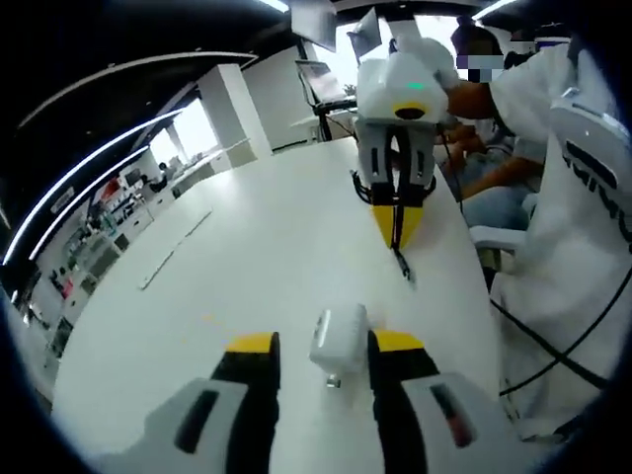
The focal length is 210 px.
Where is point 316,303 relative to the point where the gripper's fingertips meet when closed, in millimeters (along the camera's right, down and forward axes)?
(-1, 18, 79)

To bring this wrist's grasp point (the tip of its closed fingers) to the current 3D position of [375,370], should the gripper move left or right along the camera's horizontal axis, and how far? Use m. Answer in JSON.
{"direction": "right", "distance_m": 0.026}

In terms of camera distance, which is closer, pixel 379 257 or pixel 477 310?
pixel 477 310

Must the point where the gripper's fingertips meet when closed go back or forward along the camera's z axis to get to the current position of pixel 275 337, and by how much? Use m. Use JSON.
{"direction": "back", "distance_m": 0.027}

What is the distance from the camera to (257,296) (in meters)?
0.234

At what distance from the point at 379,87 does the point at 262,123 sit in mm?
5412

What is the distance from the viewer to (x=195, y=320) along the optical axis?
0.742ft

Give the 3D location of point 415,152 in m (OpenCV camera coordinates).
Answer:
(0.093, -0.082, 0.177)

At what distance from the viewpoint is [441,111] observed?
11.8 centimetres

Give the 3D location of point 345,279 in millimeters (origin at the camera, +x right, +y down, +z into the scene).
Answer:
(26, 46, 216)

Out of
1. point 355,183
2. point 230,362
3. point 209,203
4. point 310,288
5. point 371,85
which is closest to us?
point 230,362

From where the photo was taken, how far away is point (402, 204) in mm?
193

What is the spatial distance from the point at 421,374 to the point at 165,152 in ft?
22.261

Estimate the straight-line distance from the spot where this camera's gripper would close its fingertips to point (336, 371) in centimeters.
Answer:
4.7

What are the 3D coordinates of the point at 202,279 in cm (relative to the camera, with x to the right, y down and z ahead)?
(-19.0, 7.0, 29.2)

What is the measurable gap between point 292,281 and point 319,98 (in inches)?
31.50

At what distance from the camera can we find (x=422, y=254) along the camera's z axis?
20.8cm

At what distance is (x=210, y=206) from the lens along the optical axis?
0.575 meters

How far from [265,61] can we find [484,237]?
567.0cm

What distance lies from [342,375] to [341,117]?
2.161 m

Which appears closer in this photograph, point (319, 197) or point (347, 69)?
point (319, 197)

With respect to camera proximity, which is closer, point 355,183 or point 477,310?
point 477,310

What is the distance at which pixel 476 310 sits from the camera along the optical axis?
13.5 centimetres

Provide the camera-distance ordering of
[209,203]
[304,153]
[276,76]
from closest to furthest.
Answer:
1. [209,203]
2. [304,153]
3. [276,76]

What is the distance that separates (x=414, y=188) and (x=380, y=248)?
0.270 ft

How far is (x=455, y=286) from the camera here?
0.531 ft

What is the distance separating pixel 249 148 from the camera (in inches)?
155.23
